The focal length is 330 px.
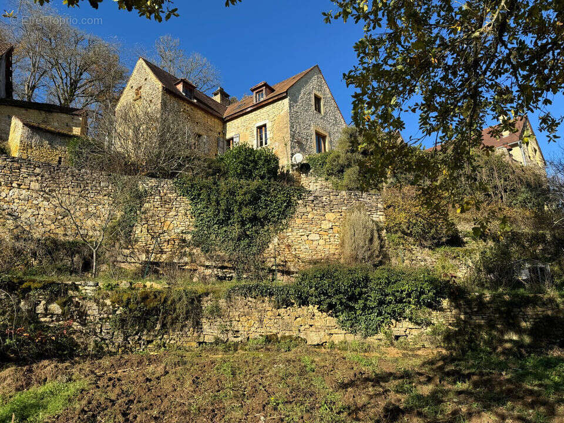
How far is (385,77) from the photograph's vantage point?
13.3 ft

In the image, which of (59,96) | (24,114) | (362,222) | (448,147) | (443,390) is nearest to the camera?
(448,147)

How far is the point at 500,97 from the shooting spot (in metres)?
4.45

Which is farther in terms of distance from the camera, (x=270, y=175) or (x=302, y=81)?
(x=302, y=81)

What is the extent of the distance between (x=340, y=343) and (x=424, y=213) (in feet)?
16.3

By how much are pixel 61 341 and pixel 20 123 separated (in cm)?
1190

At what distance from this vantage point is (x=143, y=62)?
57.2ft

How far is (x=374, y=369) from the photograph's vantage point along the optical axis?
6434 millimetres

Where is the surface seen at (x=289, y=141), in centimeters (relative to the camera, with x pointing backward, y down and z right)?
(-1596, -339, 35)

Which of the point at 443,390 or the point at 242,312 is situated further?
the point at 242,312

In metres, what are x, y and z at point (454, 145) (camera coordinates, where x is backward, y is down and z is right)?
(-4.49, -0.90, 2.34)

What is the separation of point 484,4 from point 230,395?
20.8 ft

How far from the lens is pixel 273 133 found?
656 inches

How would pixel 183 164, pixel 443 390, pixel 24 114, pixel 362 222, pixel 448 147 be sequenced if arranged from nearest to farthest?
1. pixel 448 147
2. pixel 443 390
3. pixel 362 222
4. pixel 183 164
5. pixel 24 114

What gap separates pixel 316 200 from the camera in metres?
11.1

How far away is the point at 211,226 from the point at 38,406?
6231 mm

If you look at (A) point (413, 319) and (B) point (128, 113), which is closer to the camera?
(A) point (413, 319)

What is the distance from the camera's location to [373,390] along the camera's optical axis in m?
5.51

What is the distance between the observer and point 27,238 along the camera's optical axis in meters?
8.86

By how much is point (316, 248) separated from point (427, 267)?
10.9 feet

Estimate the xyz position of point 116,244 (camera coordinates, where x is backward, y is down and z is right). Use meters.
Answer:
(-9.82, 0.98, -4.92)

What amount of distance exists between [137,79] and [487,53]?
1717 centimetres

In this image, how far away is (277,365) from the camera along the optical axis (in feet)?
21.3
